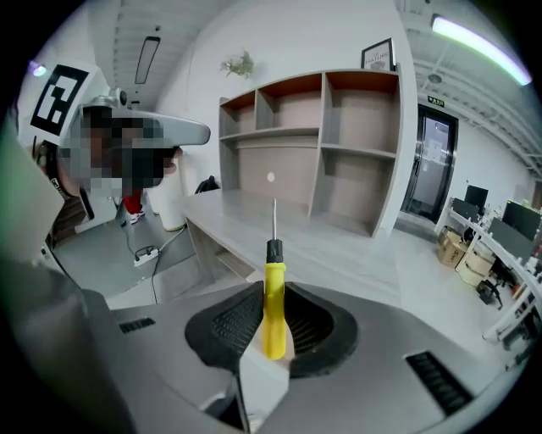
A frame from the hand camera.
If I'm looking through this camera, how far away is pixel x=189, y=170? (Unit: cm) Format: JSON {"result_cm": 138.0}
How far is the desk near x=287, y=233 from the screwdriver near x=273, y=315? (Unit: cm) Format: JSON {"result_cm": 30.8}
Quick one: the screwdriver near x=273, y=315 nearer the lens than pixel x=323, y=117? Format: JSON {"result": true}
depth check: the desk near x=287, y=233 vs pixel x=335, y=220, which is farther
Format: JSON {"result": "pixel x=335, y=220"}
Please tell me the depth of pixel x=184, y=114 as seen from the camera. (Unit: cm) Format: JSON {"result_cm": 112.0}
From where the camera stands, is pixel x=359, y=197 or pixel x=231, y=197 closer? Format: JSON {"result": "pixel x=359, y=197"}
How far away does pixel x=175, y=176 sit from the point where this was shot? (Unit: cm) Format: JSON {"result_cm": 100.8}
